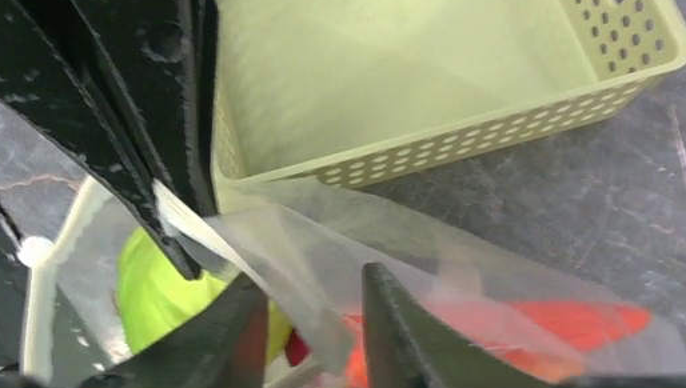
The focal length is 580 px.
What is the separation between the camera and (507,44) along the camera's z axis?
0.436m

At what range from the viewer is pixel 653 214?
0.395 meters

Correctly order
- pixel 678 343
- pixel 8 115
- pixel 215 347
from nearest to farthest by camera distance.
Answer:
pixel 215 347 < pixel 678 343 < pixel 8 115

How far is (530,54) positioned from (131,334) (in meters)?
0.341

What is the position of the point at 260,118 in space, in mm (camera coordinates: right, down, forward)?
(-60, -55, 421)

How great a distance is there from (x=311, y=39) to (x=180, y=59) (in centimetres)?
34.3

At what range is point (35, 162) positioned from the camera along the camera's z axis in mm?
416

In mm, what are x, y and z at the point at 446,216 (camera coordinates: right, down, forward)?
(70, 16, 397)

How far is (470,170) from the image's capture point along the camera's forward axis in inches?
16.05

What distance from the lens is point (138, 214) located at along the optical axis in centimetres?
14.0

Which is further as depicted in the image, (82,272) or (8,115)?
(8,115)

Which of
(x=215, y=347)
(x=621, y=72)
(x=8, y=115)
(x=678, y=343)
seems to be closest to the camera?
(x=215, y=347)

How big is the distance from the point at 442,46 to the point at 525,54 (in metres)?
0.061

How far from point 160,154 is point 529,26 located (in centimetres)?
38.2

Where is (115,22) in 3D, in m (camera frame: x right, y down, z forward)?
(-0.039, -0.029, 0.098)

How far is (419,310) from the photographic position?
108 mm

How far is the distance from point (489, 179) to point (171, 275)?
0.247 m

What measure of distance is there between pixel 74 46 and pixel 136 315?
15.5 centimetres

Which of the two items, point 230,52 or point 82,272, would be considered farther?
point 230,52

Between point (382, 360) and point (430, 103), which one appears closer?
point (382, 360)

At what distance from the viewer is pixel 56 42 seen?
3.90 inches

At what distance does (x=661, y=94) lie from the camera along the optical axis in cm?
42.4

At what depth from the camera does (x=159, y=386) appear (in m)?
0.071
